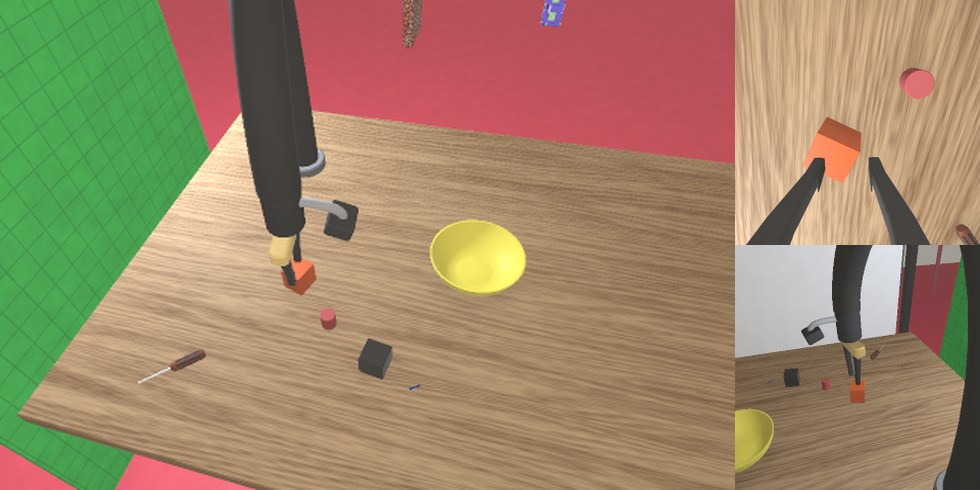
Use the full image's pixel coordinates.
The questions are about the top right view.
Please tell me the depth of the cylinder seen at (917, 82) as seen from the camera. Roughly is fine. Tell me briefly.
16 cm or so.
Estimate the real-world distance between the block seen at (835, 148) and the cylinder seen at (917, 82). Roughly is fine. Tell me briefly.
Close to 9 cm.
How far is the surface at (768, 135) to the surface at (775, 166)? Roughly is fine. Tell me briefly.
4 cm or so.
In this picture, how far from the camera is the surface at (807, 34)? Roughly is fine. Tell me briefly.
Roughly 18 cm from the viewpoint.
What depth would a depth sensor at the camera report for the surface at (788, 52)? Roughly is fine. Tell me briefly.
Close to 18 cm.
